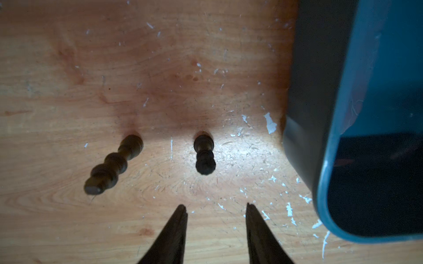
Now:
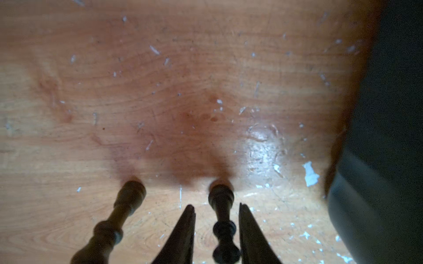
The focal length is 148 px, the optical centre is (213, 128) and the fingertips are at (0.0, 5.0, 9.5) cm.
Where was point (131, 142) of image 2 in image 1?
[131, 99]
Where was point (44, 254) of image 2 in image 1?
[49, 214]
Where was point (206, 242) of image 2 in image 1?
[194, 191]
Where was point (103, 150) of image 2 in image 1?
[108, 107]
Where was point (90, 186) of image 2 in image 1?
[96, 142]
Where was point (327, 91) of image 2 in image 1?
[274, 55]
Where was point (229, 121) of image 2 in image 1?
[206, 80]
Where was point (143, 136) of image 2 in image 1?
[141, 94]
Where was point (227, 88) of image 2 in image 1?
[203, 54]
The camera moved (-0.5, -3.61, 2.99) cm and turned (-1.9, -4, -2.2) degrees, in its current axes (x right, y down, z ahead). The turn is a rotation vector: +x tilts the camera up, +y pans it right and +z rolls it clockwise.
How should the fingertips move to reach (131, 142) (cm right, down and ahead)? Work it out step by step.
Same point in image 1: (131, 99)
Lens distortion: small, but non-square pixels can throw off triangulation
Estimated depth ~ 9.3 cm
Right of the camera = (x - centre x) * depth / focal length = (131 - 213) * 9.3 / 148 = -5.2 cm
Down from the camera = (y - centre y) * depth / focal length = (142 - 128) * 9.3 / 148 = 0.9 cm
From the fingertips = (right, down, depth) - fingertips = (-5.2, 0.9, 9.3) - (0.0, 5.0, 9.5) = (-5.2, -4.1, -0.2) cm
Is that point where the fingertips would close? no
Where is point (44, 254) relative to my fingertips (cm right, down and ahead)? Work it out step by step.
Same point in image 1: (49, 214)
Lens distortion: small
Corrected for the turn = (49, 214) rotated by (1.9, 4, 2.2) degrees = (70, 196)
Parallax in y = 196 - 254 = -58 px
Pixels from centre = 196 - 128 = 68 px
Depth = (focal length * move down - pixels from centre * move ahead) / parallax = (148 * (-3.61) - 68 * 2.99) / (-58) = (-534.28 - 203.32) / (-58) = -737.6 / (-58) = 12.7 cm
Right of the camera ~ -14.6 cm
Down from the camera ~ 10.2 cm
From the fingertips = (right, down, depth) - fingertips = (-14.6, 10.2, 12.7) - (0.0, 5.0, 9.5) = (-14.6, 5.2, 3.2) cm
Is that point where the fingertips would close? no
